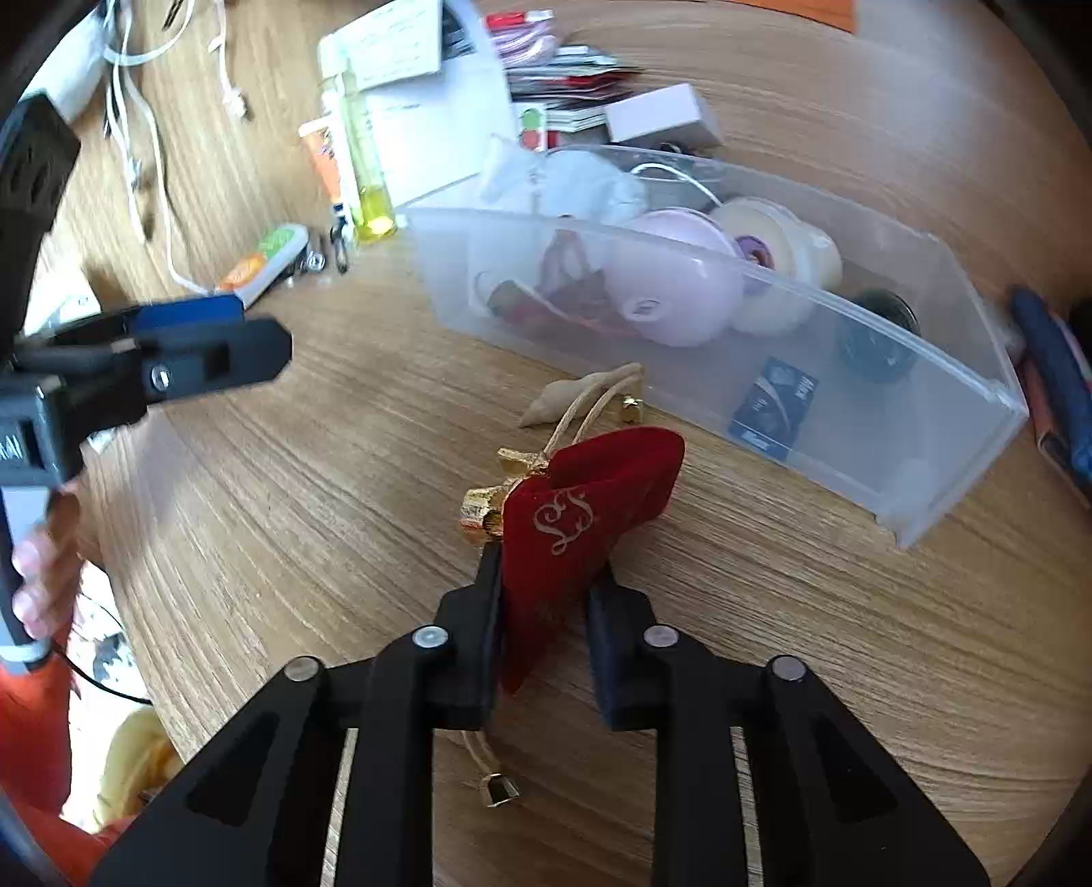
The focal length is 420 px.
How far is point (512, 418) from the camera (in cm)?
18.1
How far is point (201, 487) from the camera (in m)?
0.173
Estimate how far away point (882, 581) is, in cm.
11.6
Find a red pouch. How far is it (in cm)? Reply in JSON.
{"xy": [605, 484], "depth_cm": 10.1}
